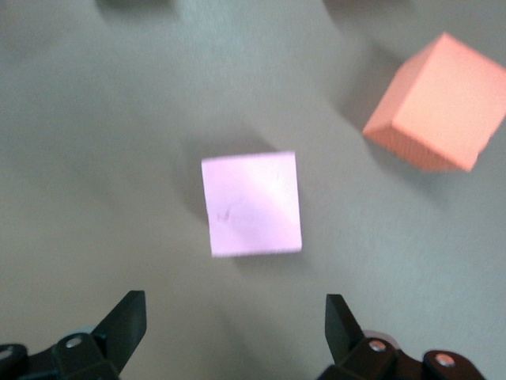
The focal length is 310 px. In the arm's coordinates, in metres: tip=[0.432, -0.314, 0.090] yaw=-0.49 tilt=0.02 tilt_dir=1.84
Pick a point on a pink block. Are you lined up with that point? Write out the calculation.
Pink block: at (251, 203)
Spot straight below the gripper: (245, 257)
Error right in the picture ≈ 0.008 m
Error up in the picture ≈ 0.053 m
Picture right, in the arm's axes = (cos(yaw), sin(yaw)) = (cos(-0.49), sin(-0.49)) = (0.882, -0.471)
Picture up, in the arm's axes = (-sin(yaw), cos(yaw)) = (0.471, 0.882)
Move = error right × picture right + error up × picture up = 0.008 × (0.882, -0.471) + 0.053 × (0.471, 0.882) = (0.032, 0.043) m
Goal = tip + move = (0.432, -0.314) + (0.032, 0.043) = (0.464, -0.271) m
Distance to move = √(0.032² + 0.043²) = 0.054 m
Lined up (within 0.02 m)? 0.054 ≥ 0.02, so no
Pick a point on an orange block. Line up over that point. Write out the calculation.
Orange block: at (438, 102)
Spot straight below the gripper: (245, 257)
Error right in the picture ≈ 0.126 m
Error up in the picture ≈ 0.114 m
Picture right, in the arm's axes = (cos(yaw), sin(yaw)) = (cos(-0.49), sin(-0.49)) = (0.882, -0.471)
Picture up, in the arm's axes = (-sin(yaw), cos(yaw)) = (0.471, 0.882)
Move = error right × picture right + error up × picture up = 0.126 × (0.882, -0.471) + 0.114 × (0.471, 0.882) = (0.165, 0.041) m
Goal = tip + move = (0.432, -0.314) + (0.165, 0.041) = (0.597, -0.273) m
Distance to move = √(0.165² + 0.041²) = 0.170 m
Lined up already (within 0.02 m)? 0.170 ≥ 0.02, so no
